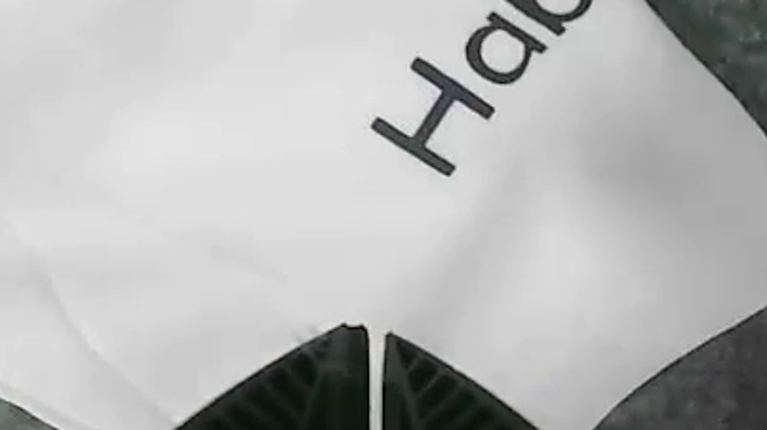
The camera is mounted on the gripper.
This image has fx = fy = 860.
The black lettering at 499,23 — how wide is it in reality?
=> The black lettering at 499,23: about 12 mm.
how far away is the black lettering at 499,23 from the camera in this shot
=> Close to 161 mm.
